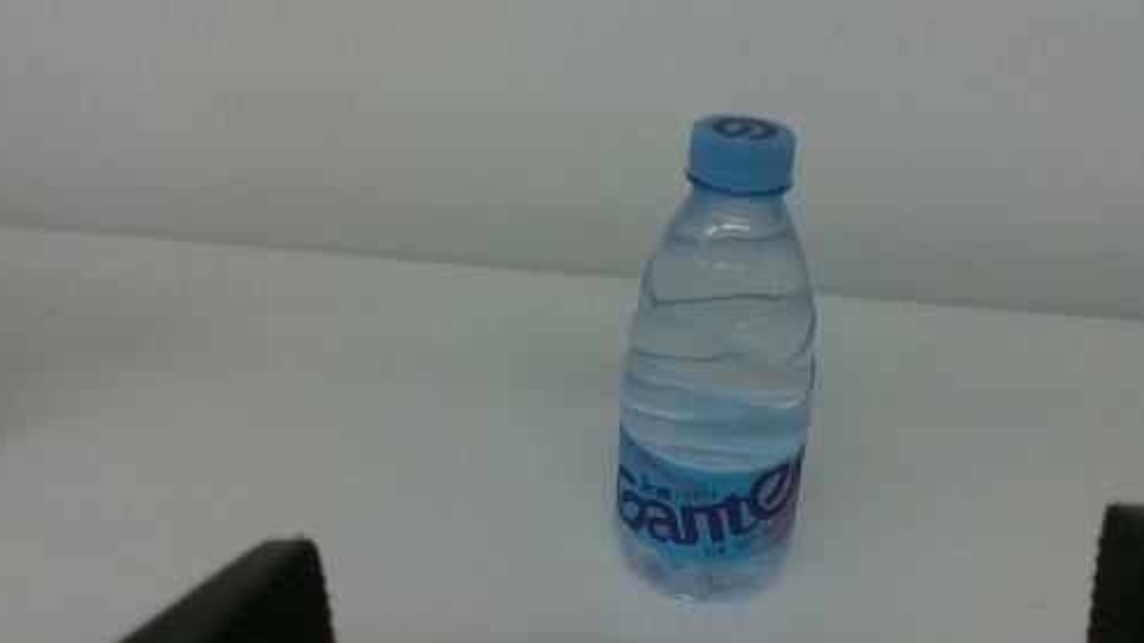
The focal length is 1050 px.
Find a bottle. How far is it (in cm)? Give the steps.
Pixel: (718, 365)
Edge pixels: (630, 351), (813, 366)
Size in pixels = sqrt((813 - 630)^2 + (366 - 351)^2) = 184 px
True size: about 6.0 cm
Distance from the camera = focal length * true size / size in pixels = 1050 * 6.0 / 184 = 34.2 cm
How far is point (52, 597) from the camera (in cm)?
35.5
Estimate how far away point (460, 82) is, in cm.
59.2
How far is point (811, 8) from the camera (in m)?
0.565
